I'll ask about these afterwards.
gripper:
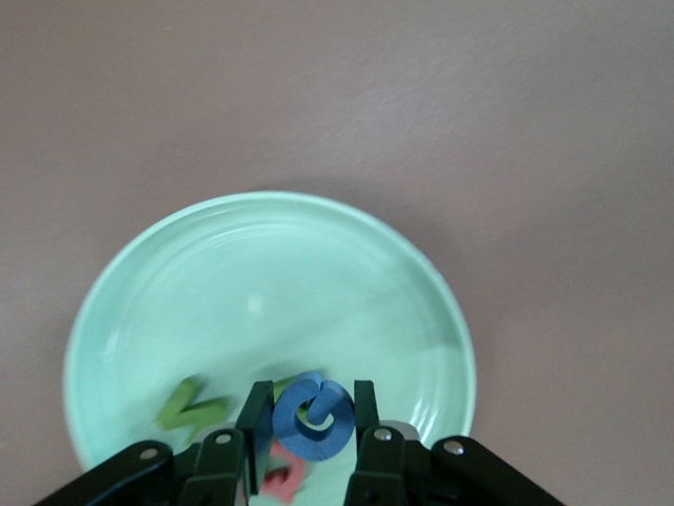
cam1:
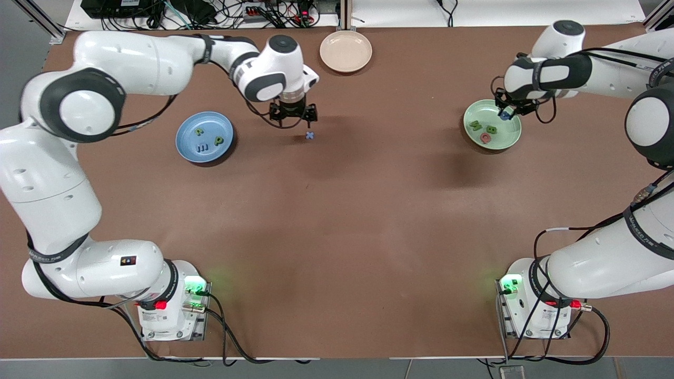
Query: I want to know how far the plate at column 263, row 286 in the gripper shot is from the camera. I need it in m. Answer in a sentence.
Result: The distance from the camera to the plate at column 263, row 286 in the gripper shot is 0.213 m.
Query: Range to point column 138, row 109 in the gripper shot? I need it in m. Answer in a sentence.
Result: The picture puts point column 138, row 109 in the gripper shot at a depth of 0.204 m.
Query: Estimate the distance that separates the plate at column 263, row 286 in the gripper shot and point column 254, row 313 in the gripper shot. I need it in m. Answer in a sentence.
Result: As the crow flies, the plate at column 263, row 286 in the gripper shot to point column 254, row 313 in the gripper shot is 0.016 m.
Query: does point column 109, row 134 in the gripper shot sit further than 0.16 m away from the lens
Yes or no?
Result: Yes
